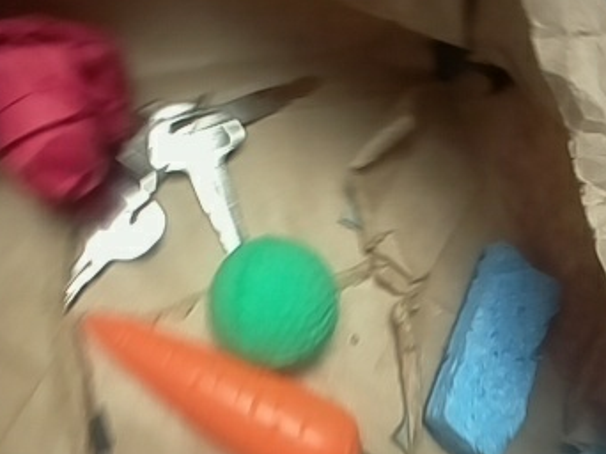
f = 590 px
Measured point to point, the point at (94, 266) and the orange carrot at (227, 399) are 6.6 centimeters apart.
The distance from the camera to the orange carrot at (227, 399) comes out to 17.7 centimeters.
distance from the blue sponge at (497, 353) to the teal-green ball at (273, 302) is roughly 7.6 centimeters
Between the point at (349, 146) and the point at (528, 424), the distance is 12.0 centimeters.
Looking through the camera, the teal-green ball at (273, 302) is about 17.4 centimeters away.
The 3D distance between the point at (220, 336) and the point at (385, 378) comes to 6.2 centimeters.
